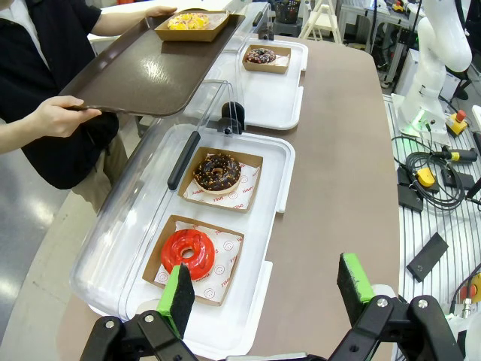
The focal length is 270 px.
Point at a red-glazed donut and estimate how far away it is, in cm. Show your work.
Location: (186, 240)
Endpoints: (163, 246), (213, 260)
Span in pixels = sqrt((213 - 163)^2 + (260 - 246)^2) = 52 px
Real span: about 8.9 cm
Distance = focal length * real span / span in pixels = 270 * 8.9 / 52 = 46.2 cm
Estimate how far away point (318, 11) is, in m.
1.307
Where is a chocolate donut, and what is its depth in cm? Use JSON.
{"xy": [218, 174], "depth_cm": 53.1}
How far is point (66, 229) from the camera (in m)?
1.466
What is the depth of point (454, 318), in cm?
38.9
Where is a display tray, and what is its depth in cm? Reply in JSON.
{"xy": [144, 75], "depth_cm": 47.0}
